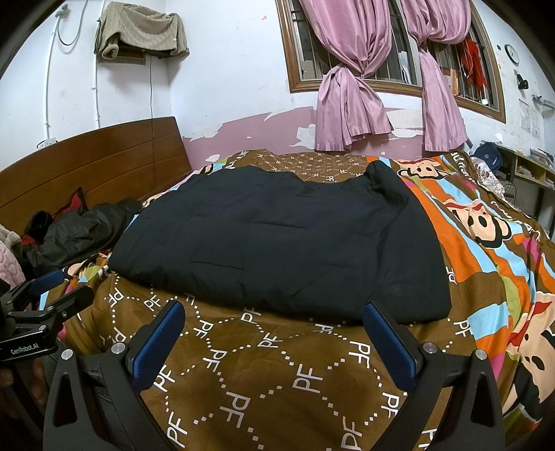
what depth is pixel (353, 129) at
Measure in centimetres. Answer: About 105.3 centimetres.
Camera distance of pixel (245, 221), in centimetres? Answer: About 26.3 centimetres.
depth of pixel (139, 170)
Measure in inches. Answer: About 38.6 inches.
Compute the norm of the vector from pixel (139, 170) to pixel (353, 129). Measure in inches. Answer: About 49.2 inches.
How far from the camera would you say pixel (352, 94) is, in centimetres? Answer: About 96.8 centimetres.
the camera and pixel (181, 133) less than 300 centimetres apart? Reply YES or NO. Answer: YES.
